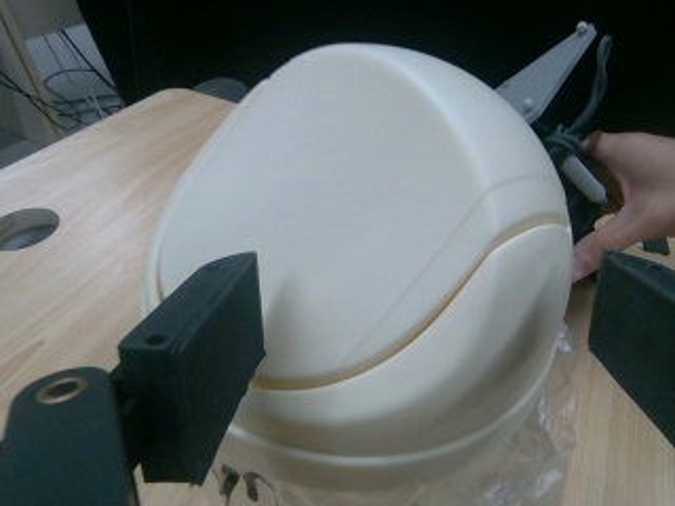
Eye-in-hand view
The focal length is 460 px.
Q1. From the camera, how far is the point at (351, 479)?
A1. approx. 4.2 inches

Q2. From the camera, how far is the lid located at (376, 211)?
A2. approx. 4.3 inches

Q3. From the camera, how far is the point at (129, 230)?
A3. approx. 14.5 inches

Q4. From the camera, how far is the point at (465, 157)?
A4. approx. 4.0 inches

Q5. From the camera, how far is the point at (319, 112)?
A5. approx. 4.9 inches

